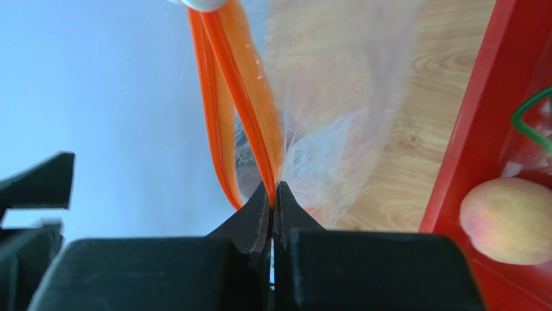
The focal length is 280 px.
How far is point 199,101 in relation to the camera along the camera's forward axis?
659mm

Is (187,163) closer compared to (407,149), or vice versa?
(407,149)

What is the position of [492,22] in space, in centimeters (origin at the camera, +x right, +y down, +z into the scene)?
(17.4, -10.4, 21.7)

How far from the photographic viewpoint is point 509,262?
0.234 m

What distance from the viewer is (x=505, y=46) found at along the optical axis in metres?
0.218

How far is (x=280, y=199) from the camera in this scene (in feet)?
0.370

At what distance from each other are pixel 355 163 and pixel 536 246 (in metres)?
0.250

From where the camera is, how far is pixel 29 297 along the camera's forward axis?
224 mm

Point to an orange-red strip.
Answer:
(243, 97)

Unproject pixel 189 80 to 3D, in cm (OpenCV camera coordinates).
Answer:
(-19.0, -17.1, 63.6)

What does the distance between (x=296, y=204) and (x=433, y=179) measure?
30.5 cm

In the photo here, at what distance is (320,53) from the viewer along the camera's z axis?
0.502m

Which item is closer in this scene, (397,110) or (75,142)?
(397,110)

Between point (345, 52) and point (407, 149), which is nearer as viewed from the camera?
point (407, 149)

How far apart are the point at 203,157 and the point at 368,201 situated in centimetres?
42.5

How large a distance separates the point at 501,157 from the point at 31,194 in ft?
1.563

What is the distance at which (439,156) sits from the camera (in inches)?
13.25

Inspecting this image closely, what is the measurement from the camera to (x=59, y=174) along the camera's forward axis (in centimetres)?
28.1
